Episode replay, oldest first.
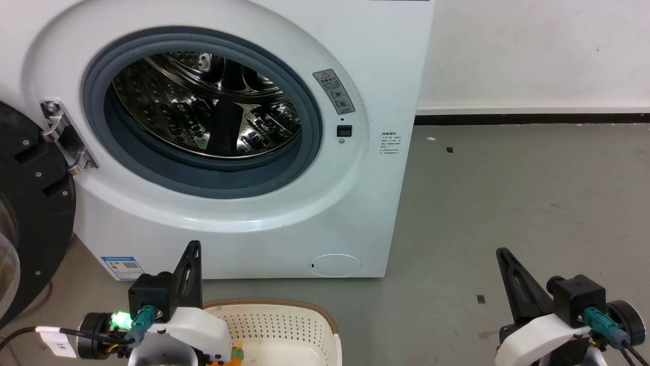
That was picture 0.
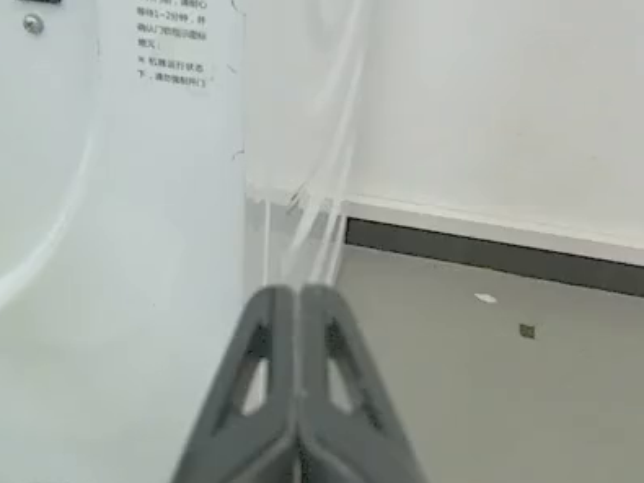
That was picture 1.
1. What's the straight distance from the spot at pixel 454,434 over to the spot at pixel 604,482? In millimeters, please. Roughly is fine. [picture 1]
142 millimeters
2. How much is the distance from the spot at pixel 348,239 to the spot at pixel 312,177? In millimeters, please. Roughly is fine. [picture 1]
409 millimeters
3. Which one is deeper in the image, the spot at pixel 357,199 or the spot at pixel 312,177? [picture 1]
the spot at pixel 357,199
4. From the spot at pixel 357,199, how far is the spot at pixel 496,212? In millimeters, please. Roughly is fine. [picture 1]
162 millimeters
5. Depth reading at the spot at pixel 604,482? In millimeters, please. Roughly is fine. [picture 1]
748 millimeters
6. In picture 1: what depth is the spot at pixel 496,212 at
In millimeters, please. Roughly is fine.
939 millimeters
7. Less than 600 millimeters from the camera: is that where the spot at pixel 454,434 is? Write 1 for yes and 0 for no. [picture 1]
0
